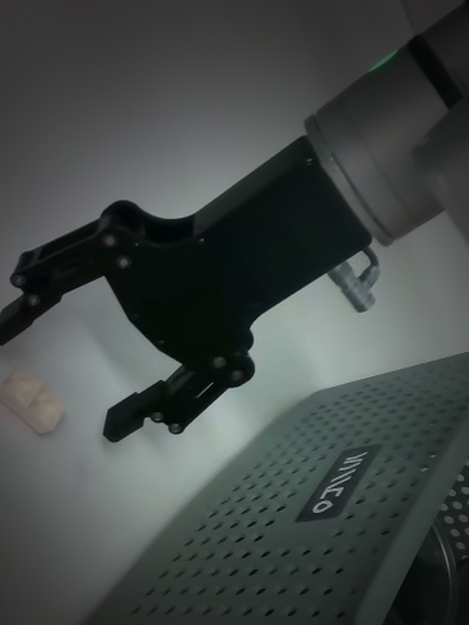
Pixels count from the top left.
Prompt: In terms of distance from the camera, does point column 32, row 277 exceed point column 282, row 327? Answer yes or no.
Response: No.

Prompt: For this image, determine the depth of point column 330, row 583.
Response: 26.4 centimetres.

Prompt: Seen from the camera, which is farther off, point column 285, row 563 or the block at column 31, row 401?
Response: The block at column 31, row 401.

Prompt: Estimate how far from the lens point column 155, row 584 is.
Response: 32.9 centimetres.

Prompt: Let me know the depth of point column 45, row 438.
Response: 34.9 centimetres.

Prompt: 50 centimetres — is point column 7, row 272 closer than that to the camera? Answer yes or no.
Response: Yes.

